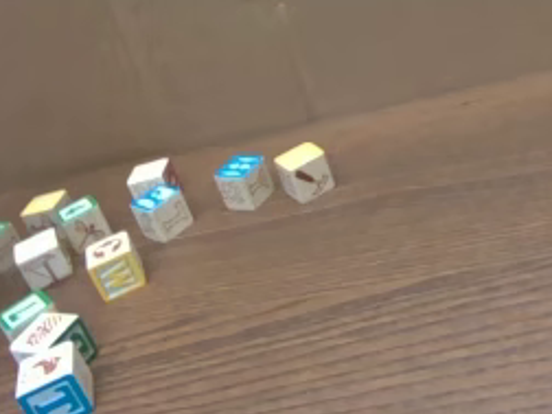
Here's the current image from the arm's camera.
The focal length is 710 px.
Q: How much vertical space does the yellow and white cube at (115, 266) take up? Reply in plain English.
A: It stands 3.0 centimeters high.
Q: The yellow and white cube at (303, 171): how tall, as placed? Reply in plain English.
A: Its top is 3.2 centimeters up.
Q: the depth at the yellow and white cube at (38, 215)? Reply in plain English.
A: Roughly 57.2 centimeters from the viewpoint.
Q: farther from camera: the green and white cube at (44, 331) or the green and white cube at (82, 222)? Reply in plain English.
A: The green and white cube at (82, 222) is farther.
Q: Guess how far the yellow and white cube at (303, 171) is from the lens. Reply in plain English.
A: 51.8 centimeters, roughly.
